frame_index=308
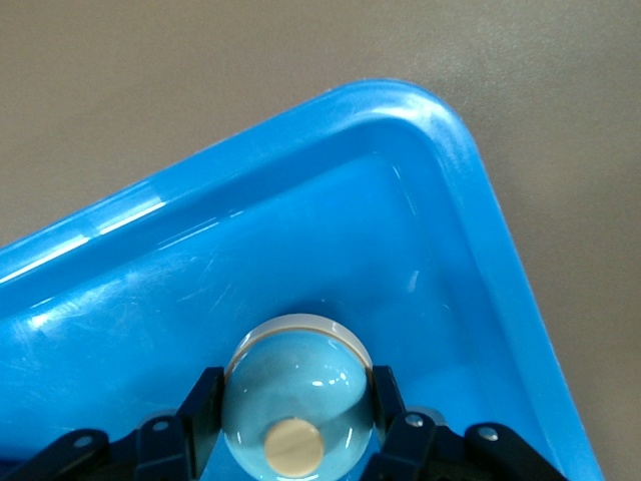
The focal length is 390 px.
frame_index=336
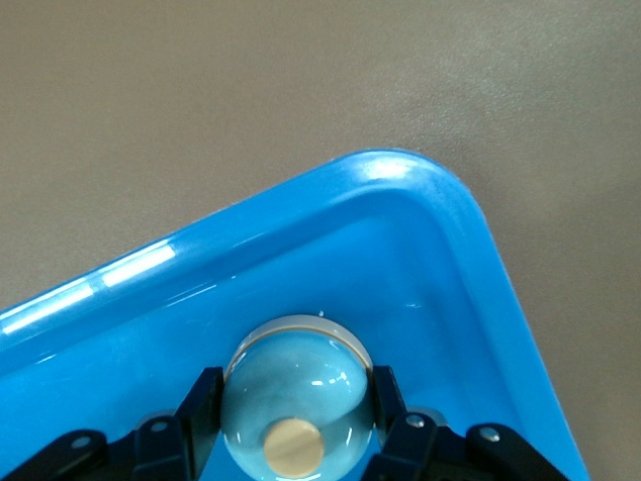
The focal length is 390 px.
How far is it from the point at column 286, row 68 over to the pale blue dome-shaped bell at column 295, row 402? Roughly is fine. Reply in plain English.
Roughly 128 mm in a straight line.
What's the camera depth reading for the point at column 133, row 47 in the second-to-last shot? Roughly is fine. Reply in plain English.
Around 166 mm.
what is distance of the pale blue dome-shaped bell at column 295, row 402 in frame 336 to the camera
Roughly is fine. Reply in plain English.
Maybe 129 mm.
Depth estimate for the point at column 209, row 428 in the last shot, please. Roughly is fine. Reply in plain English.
About 135 mm.
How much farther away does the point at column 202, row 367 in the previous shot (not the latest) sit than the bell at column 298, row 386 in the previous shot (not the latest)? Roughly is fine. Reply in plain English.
Depth difference is 51 mm.
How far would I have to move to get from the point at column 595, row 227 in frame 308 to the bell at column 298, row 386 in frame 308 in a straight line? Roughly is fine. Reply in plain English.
Somewhere around 142 mm.
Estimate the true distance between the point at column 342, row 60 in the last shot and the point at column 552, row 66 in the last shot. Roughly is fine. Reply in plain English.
I'd say 84 mm.
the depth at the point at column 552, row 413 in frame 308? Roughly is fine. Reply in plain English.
It's about 147 mm away.
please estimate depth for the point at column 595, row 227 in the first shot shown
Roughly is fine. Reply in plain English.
166 mm.
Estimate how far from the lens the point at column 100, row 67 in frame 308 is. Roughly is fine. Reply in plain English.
Close to 167 mm.
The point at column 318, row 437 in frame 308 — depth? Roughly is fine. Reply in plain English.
Around 125 mm.
